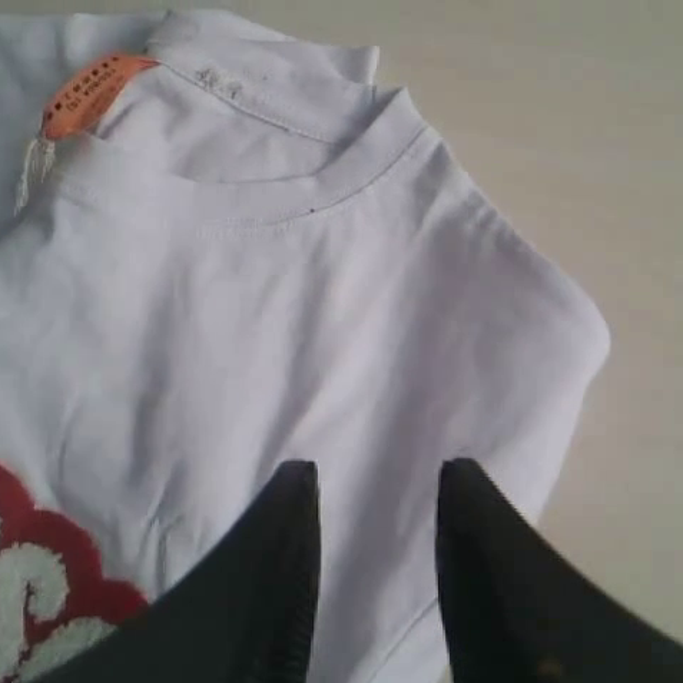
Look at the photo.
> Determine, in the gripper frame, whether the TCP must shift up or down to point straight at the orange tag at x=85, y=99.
up
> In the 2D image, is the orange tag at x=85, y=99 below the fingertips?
no
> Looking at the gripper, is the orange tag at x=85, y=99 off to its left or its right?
left
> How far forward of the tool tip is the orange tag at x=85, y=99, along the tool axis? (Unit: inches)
~8.2 inches
